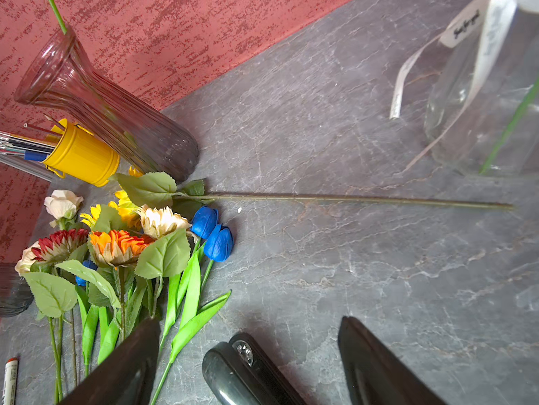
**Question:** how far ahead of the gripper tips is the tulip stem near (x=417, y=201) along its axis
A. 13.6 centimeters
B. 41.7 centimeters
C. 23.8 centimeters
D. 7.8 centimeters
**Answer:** A

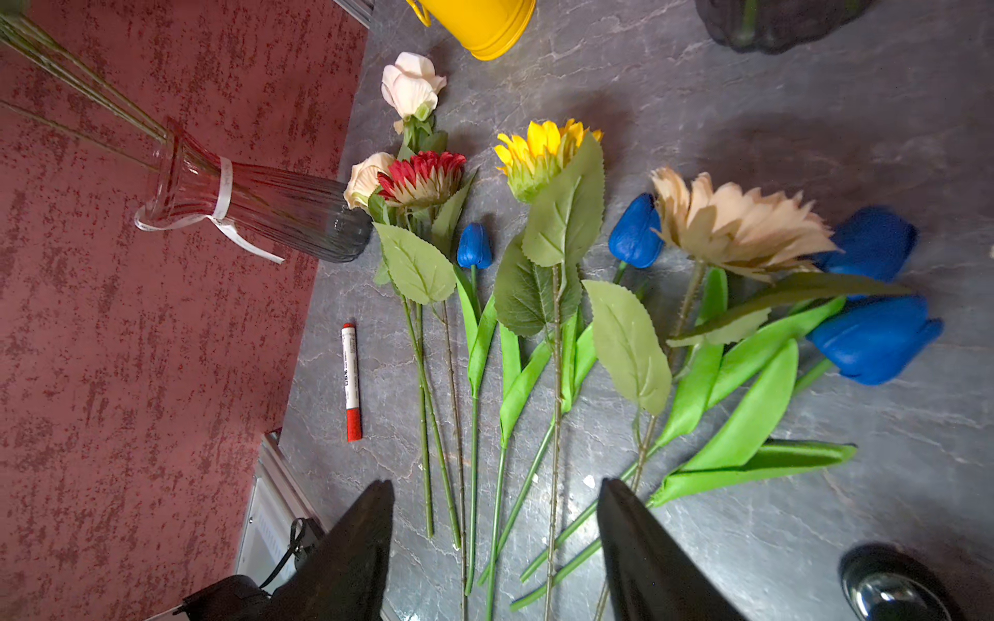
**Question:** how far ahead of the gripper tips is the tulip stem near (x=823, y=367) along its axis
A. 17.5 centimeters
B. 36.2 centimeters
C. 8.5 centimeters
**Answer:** C

